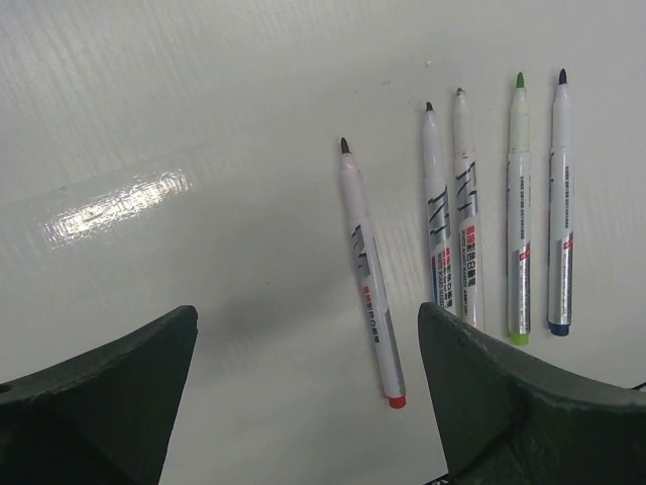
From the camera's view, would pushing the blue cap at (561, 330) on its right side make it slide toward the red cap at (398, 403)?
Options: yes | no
yes
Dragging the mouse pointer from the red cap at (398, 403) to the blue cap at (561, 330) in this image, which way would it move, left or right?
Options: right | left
right
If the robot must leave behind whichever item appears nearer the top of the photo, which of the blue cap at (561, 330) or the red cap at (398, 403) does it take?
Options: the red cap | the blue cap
the red cap
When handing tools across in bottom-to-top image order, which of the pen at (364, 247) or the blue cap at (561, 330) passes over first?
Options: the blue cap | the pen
the blue cap
